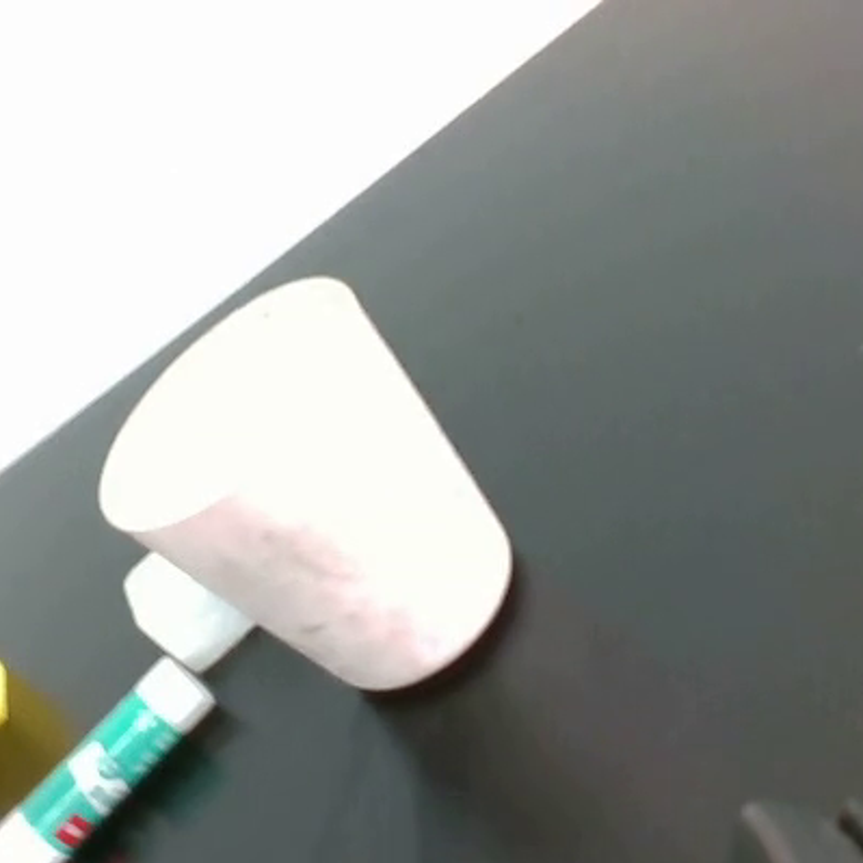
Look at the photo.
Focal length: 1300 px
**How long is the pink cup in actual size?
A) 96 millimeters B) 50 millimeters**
A)

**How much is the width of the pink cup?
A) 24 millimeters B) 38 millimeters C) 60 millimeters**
C)

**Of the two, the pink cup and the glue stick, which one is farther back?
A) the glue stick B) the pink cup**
A)

